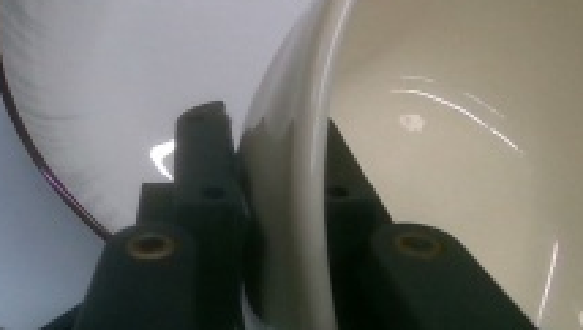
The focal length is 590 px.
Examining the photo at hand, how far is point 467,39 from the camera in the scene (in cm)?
13.3

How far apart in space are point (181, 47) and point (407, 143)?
106 millimetres

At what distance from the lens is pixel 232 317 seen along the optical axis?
0.259 ft

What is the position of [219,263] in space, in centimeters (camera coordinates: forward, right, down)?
(7.7, -1.0, 1.3)

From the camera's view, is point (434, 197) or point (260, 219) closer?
point (260, 219)

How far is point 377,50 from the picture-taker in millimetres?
135

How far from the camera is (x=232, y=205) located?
3.02 inches

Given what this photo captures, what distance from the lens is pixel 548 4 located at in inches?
4.88

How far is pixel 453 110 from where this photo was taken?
5.71 inches

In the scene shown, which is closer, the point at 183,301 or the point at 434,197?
the point at 183,301

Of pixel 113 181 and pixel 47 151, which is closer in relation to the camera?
pixel 47 151

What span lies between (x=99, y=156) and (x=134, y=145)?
0.053ft

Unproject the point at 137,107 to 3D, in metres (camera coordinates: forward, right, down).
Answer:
(0.197, -0.053, -0.019)

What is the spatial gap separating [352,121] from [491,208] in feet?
0.121

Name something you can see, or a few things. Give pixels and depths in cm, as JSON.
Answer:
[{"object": "cream bowl", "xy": [540, 102], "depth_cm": 14.2}, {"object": "white plate", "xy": [162, 4], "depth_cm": 21.7}]

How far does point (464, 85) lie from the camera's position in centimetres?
14.3

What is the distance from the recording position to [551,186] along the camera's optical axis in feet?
0.468

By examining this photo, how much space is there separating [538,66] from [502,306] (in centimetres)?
8.9
